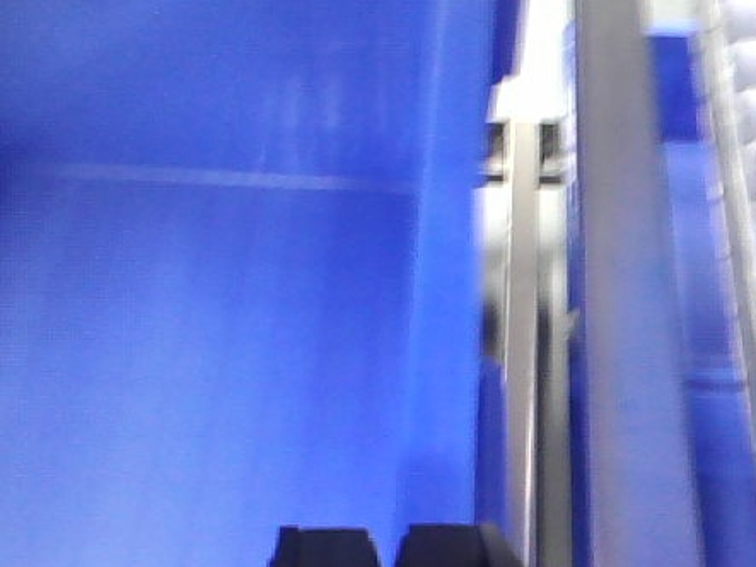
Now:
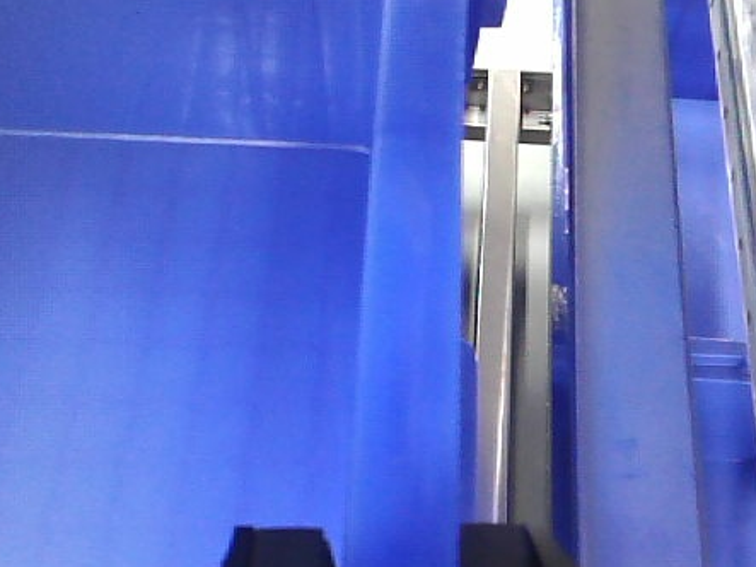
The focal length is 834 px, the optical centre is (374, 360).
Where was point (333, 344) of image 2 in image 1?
[382, 339]
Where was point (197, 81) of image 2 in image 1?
[268, 126]
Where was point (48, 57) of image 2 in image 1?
[149, 110]
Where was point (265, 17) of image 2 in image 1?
[325, 74]
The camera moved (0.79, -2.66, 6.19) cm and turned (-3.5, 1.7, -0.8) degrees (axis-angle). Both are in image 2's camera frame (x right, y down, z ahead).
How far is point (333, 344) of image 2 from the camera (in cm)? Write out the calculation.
In image 1: (382, 339)
Lens distortion: small
Without the rotation = (382, 339) rotated by (3.5, -1.7, 0.8) degrees = (358, 288)
Parallax in y = 288 - 344 = -56 px
Pixels from centre = 288 - 360 = -72 px
Depth = (focal length · move down - pixels from centre · move ahead) / parallax = (834 · (-2.66) - (-72) · 6.19) / (-56) = (-2218.44 - (-445.68)) / (-56) = -1772.76 / (-56) = 31.7 cm
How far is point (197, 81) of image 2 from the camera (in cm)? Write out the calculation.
In image 1: (268, 126)
Lens distortion: small
Without the rotation = (268, 126) rotated by (3.5, -1.7, 0.8) degrees = (244, 67)
Parallax in x = 244 - 197 = 47 px
Pixels from centre = 244 - 374 = -130 px
Depth = (focal length · move right - pixels from centre · move ahead) / parallax = (834 · 0.79 - (-130) · 6.19) / 47 = (658.86 - (-804.7)) / 47 = 1463.56 / 47 = 31.1 cm
